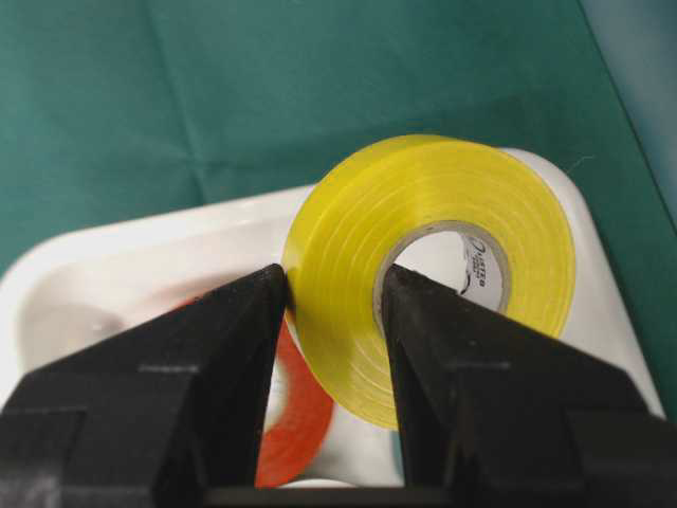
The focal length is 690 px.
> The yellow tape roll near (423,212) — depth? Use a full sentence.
The z-distance from the camera to the yellow tape roll near (423,212) is 13.7 cm.
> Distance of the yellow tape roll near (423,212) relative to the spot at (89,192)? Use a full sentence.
The actual distance between the spot at (89,192) and the yellow tape roll near (423,212) is close to 17.9 cm.
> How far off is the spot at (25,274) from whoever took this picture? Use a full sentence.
Measured from the camera, the spot at (25,274) is 21.8 cm away.
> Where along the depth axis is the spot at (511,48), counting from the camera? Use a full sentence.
Relative to the camera, the spot at (511,48) sits at a depth of 34.1 cm.
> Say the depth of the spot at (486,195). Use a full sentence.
The spot at (486,195) is at a depth of 13.9 cm.
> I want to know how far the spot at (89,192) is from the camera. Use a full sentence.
The range from the camera to the spot at (89,192) is 27.3 cm.
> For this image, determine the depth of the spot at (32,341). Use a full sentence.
The camera sees the spot at (32,341) at a depth of 22.2 cm.
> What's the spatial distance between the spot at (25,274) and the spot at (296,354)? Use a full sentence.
The distance from the spot at (25,274) to the spot at (296,354) is 9.5 cm.
